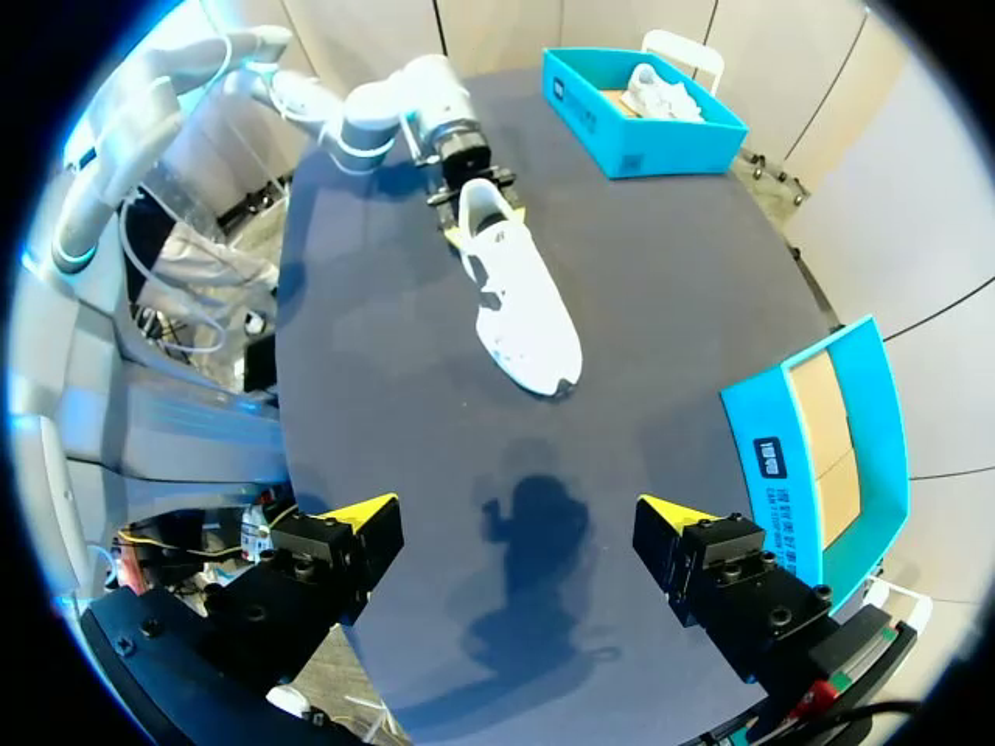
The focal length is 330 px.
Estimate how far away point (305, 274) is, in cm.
47.7
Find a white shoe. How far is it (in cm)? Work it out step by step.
Pixel: (526, 330)
Endpoints: (479, 304), (547, 273)
Size in pixels = √((547 - 479)² + (304 - 273)²) = 75 px
True size ≈ 9.0 cm
Depth = focal length × true size / size in pixels = 330 × 9.0 / 75 = 39.6 cm
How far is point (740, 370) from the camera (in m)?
0.41
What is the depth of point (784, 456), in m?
0.28
